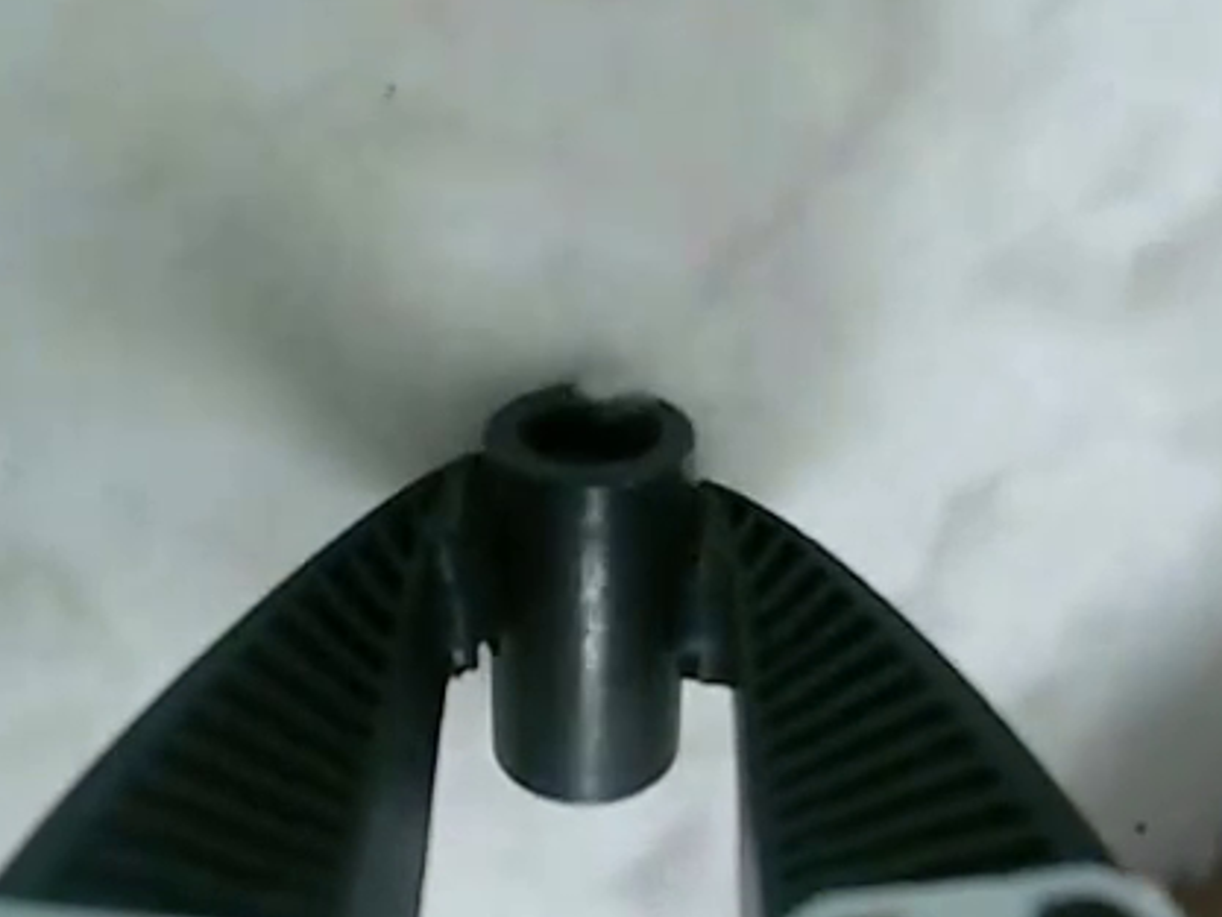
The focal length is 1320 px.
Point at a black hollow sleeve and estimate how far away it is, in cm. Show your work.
Position in the image: (584, 637)
Edge pixels: (584, 399), (584, 801)
Size in the image = 801 - 399 = 402 px
Actual size ~ 4.1 cm
Distance from the camera = focal length * actual size / size in the image = 1320 * 4.1 / 402 = 13.5 cm
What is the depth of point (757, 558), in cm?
12.2
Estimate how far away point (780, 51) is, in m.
0.12
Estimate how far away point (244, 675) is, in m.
0.10
